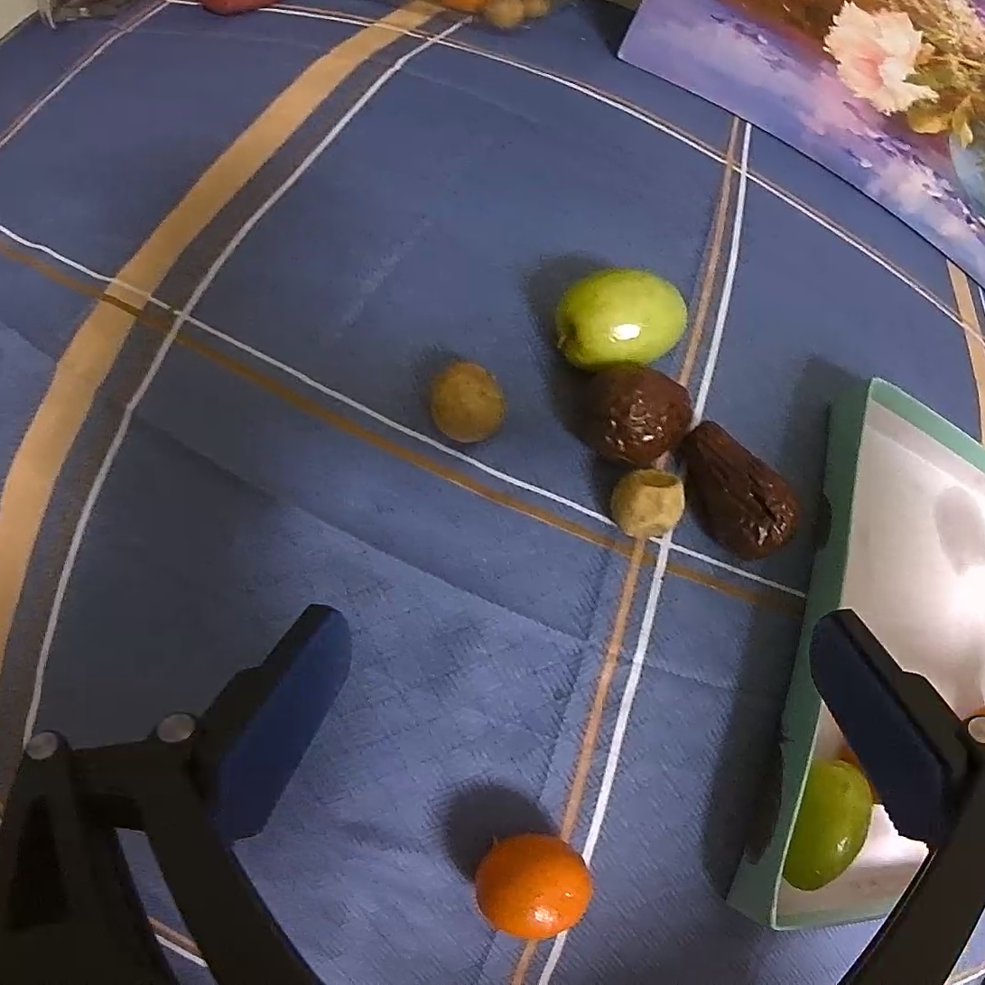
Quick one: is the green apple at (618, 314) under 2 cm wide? Nope
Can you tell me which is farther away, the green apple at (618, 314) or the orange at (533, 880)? The green apple
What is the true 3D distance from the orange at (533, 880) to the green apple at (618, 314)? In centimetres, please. 18.2 cm
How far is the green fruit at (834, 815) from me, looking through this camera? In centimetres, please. 14.4 cm
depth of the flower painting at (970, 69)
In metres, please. 0.231 m
